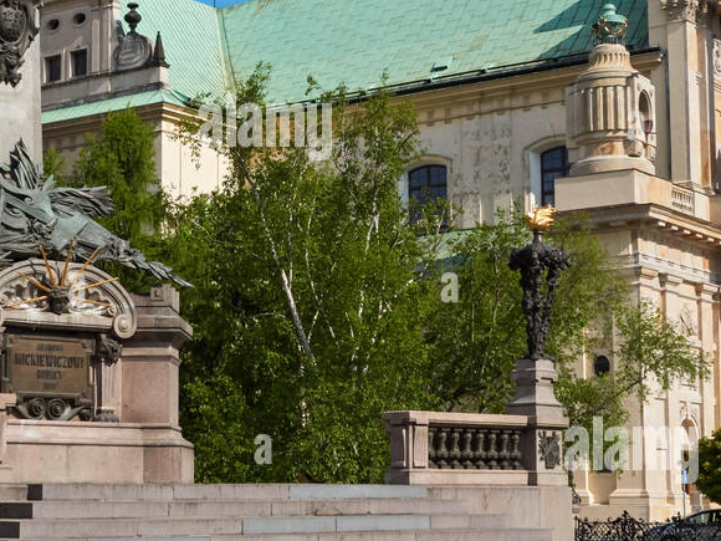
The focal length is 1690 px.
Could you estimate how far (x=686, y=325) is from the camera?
57373mm

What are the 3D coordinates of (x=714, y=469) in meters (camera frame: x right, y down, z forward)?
(10.86, 6.10, 53.04)

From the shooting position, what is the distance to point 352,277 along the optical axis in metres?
35.7

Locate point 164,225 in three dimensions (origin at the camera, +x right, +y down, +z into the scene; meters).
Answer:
(-5.56, -1.27, 47.70)

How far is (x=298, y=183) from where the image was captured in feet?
123

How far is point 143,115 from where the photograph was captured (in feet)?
214

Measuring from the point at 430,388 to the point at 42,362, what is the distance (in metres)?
19.9

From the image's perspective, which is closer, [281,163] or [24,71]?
[24,71]

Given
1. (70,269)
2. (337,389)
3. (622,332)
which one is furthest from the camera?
(622,332)

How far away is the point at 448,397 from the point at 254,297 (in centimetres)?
541

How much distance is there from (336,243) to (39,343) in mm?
16826

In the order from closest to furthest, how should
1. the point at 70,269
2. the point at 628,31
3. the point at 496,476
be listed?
the point at 70,269 < the point at 496,476 < the point at 628,31

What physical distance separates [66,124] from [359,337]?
3434cm

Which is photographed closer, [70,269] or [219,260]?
[70,269]

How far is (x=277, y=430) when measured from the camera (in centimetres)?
3570

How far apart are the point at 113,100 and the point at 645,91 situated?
2089 centimetres

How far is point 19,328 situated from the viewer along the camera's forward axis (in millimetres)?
19956

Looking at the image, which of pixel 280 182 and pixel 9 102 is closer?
pixel 9 102

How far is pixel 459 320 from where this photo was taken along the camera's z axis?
39645 millimetres

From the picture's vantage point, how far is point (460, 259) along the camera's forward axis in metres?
50.7

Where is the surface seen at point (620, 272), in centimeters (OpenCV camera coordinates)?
(872, 6, 5729)

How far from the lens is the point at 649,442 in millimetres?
56385

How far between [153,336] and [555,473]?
848 centimetres
